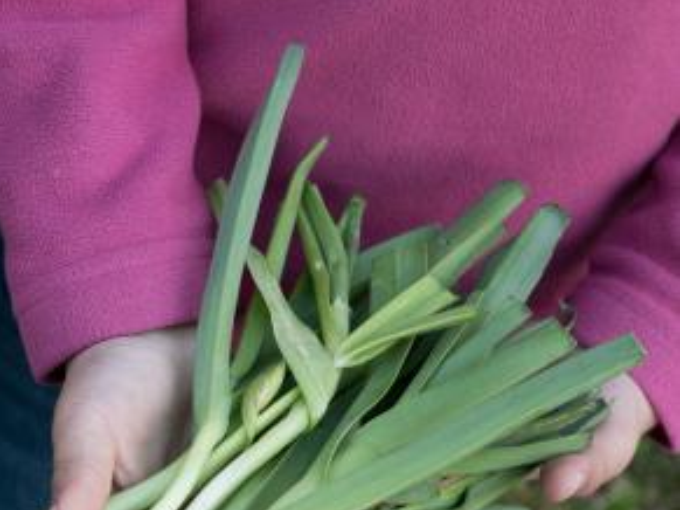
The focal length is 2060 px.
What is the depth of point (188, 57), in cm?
102.7
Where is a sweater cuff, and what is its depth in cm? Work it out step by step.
Pixel: (108, 300)
Opposite edges: (19, 331), (209, 263)
Apparent span = sqrt((209 - 19)^2 + (331 - 263)^2) = 202 px
Physical span: about 9.6 cm
Distance = focal length * physical span / apparent span = 2060 * 9.6 / 202 = 97.9 cm
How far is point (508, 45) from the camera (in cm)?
97.6
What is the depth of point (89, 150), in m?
0.99
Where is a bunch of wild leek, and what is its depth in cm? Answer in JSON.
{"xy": [335, 412], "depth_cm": 99.3}
